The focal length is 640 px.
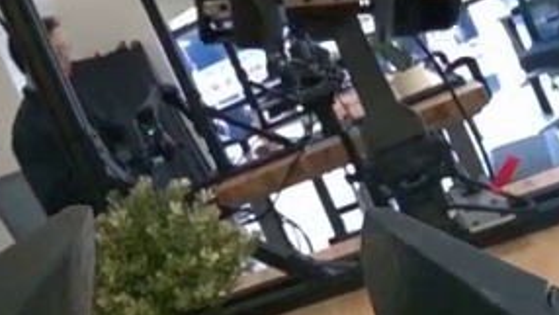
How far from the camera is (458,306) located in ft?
0.275

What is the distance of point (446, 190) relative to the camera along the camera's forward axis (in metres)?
0.729

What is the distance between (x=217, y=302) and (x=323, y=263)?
198 mm

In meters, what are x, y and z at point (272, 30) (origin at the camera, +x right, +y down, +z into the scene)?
(-0.006, -0.090, 0.450)

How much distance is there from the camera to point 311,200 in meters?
2.080

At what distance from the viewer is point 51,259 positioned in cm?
8.0

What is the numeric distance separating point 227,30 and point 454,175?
364mm

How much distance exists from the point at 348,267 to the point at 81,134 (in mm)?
362

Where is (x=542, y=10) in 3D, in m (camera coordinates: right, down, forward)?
(1.467, -0.837, 3.814)

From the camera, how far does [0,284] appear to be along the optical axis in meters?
0.071

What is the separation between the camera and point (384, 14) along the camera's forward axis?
0.455 meters

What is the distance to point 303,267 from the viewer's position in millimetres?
785

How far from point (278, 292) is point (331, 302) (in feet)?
0.218

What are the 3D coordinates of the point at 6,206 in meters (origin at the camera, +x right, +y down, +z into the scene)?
(-1.157, 0.210, 2.579)

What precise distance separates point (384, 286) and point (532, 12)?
406.1cm

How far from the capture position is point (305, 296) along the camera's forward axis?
2.602ft

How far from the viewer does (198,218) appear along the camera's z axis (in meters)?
0.644
